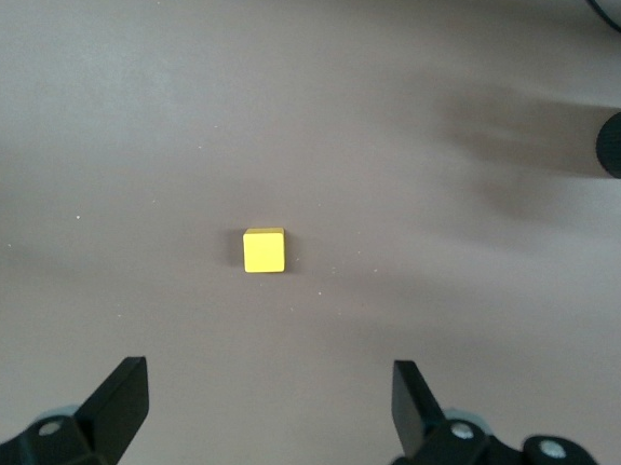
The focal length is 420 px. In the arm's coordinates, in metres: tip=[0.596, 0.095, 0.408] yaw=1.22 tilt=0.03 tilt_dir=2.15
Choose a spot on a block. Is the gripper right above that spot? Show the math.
Block: at (264, 243)
Going straight down, the gripper lands at: (286, 233)
Error right in the image ≈ -0.028 m
Error up in the image ≈ -0.005 m
Image right, in the arm's axes = (cos(yaw), sin(yaw)) = (cos(1.22), sin(1.22)) = (0.344, 0.939)
Image up, in the arm's axes = (-sin(yaw), cos(yaw)) = (-0.939, 0.344)
Move = error right × image right + error up × image up = -0.028 × (0.344, 0.939) + (-0.005) × (-0.939, 0.344) = (-0.005, -0.028) m
New position = tip + move = (0.596, 0.095) + (-0.005, -0.028) = (0.591, 0.067) m
Distance to move = √((-0.005)² + (-0.028)²) = 0.028 m
Lined up (within 0.02 m)? 0.028 ≥ 0.02, so no
